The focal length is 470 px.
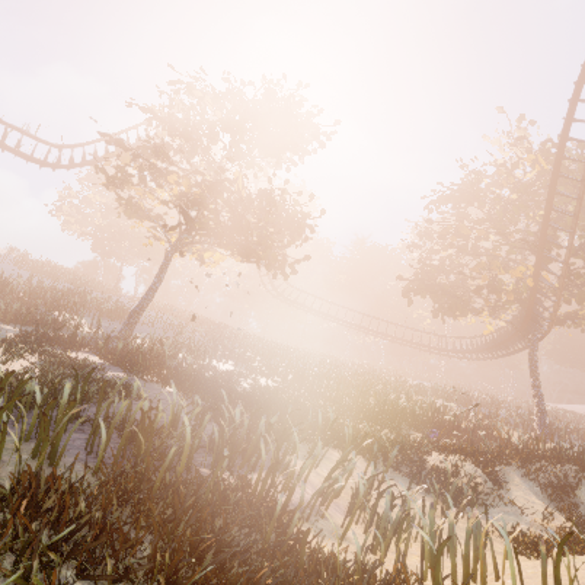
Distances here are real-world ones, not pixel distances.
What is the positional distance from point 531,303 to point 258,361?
17.2 metres

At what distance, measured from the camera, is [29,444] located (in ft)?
24.6

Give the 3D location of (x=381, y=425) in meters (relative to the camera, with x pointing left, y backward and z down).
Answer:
(-4.01, -20.87, 5.72)

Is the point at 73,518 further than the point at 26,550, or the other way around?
the point at 73,518

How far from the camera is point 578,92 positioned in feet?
65.9

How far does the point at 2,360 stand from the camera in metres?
14.0

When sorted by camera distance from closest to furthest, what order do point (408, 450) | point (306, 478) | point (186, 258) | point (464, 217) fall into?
point (306, 478)
point (408, 450)
point (464, 217)
point (186, 258)

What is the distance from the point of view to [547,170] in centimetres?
2781

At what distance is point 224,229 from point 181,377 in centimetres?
777

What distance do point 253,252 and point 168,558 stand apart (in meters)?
19.4

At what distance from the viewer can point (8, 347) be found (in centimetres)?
1595

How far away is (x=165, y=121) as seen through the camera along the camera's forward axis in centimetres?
2354

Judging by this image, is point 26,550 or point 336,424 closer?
point 26,550

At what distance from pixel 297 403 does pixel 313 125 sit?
14.6 meters

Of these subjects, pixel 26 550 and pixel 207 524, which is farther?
pixel 207 524

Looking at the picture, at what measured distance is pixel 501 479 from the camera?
1388cm

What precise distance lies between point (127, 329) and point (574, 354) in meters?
64.8

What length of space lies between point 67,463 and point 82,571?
3.05 meters

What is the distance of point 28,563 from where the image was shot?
12.7 feet

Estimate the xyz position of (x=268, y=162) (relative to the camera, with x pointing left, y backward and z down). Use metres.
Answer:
(1.36, -27.23, -7.87)

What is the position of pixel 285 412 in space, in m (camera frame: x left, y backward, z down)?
(0.14, -14.99, 3.65)

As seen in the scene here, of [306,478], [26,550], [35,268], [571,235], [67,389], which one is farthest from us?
[35,268]

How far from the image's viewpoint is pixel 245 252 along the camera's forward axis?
23.8 meters
